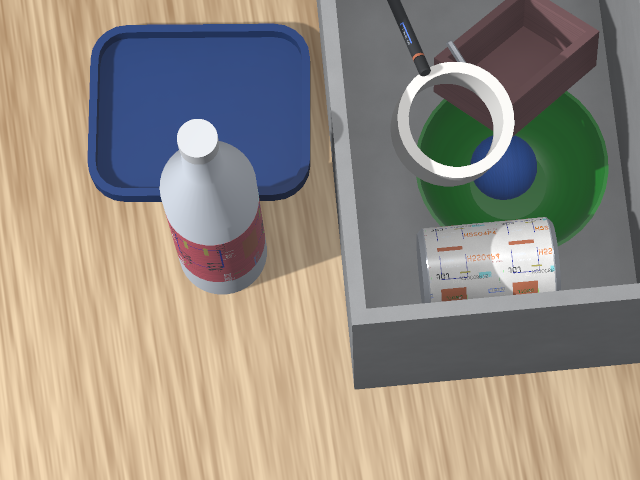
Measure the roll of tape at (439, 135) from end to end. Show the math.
Physical size ≈ 10.1 cm
Endpoints: (407, 168), (496, 79)
Size in pixels = sqrt((496 - 407)^2 + (168 - 79)^2) = 126 px
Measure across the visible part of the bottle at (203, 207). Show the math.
Physical size ≈ 7.2 cm
Endpoints: (166, 214), (258, 198)
Size in pixels = sqrt((258 - 166)^2 + (214 - 198)^2) = 93 px
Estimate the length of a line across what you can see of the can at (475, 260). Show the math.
Physical size ≈ 11.2 cm
Endpoints: (418, 266), (558, 253)
Size in pixels = sqrt((558 - 418)^2 + (266 - 253)^2) = 141 px
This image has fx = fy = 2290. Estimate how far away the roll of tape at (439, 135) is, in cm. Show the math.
Distance = focal length * physical size / size in pixels = 2290 * 10.1 / 126 = 183.6 cm
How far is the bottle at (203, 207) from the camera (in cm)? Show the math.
Distance = focal length * physical size / size in pixels = 2290 * 7.2 / 93 = 177.3 cm
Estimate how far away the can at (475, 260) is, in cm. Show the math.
Distance = focal length * physical size / size in pixels = 2290 * 11.2 / 141 = 181.9 cm
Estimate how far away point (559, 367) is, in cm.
192.3
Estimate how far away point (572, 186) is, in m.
1.962
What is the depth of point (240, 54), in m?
2.018
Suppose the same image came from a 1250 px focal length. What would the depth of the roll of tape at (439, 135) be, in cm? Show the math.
Distance = focal length * physical size / size in pixels = 1250 * 10.1 / 126 = 100.2 cm
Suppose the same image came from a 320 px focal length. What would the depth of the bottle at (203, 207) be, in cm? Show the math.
Distance = focal length * physical size / size in pixels = 320 * 7.2 / 93 = 24.8 cm
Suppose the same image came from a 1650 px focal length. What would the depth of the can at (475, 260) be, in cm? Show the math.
Distance = focal length * physical size / size in pixels = 1650 * 11.2 / 141 = 131.1 cm
